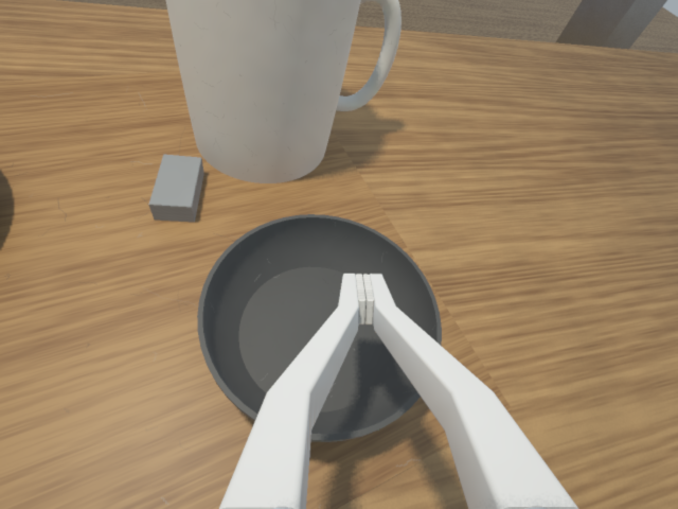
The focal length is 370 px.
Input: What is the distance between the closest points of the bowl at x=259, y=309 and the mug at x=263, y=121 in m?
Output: about 0.054 meters
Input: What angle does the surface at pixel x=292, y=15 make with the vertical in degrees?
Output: about 0°
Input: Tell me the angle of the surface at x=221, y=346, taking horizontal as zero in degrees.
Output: about 55°
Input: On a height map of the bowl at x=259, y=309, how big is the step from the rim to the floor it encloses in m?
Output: about 0.026 meters
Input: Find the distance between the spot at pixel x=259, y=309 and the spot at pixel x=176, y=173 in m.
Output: about 0.097 meters
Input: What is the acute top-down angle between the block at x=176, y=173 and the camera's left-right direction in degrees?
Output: about 86°
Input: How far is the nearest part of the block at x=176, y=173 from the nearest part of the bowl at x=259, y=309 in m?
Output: about 0.047 meters
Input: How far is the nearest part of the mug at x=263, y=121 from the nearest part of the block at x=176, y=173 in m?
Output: about 0.007 meters
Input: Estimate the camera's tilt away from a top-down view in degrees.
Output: about 37°
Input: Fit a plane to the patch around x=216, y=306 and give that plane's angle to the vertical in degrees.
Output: about 25°
